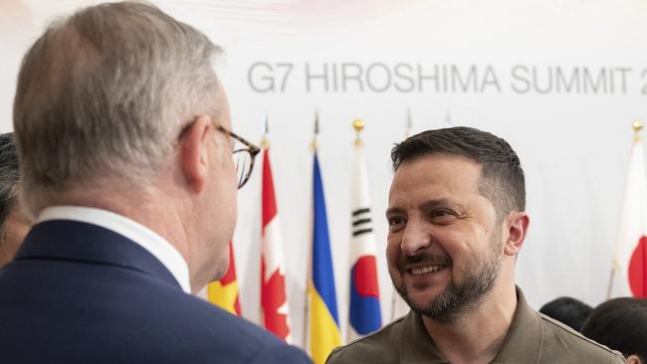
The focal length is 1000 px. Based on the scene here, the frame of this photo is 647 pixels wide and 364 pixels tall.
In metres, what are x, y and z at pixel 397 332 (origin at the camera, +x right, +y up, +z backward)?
(0.19, -0.40, -2.62)

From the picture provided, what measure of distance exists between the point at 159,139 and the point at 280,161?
471cm

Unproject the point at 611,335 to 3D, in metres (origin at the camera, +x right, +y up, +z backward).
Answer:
(0.91, -0.49, -3.16)

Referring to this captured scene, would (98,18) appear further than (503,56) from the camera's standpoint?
No

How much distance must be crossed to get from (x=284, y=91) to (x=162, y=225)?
15.7 ft

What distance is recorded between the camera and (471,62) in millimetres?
6398

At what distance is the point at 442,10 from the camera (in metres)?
6.42

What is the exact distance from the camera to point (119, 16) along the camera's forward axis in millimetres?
1376

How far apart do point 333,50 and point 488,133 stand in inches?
140

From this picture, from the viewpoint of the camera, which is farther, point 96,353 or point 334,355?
point 334,355

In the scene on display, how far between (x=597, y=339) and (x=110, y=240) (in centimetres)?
229

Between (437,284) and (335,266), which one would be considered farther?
(335,266)

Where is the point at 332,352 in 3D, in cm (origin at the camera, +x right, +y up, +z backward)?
(2, -45, -263)

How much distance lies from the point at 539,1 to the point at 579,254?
168cm

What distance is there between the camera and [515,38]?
21.3 ft

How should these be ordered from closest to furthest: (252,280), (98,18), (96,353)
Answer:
(96,353) → (98,18) → (252,280)

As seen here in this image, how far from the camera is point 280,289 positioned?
222 inches

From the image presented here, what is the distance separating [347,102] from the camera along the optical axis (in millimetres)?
6164

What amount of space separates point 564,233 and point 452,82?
48.3 inches

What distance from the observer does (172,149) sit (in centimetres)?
135

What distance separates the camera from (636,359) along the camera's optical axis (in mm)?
3035

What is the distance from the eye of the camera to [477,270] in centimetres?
247

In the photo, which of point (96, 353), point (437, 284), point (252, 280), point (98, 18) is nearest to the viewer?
point (96, 353)
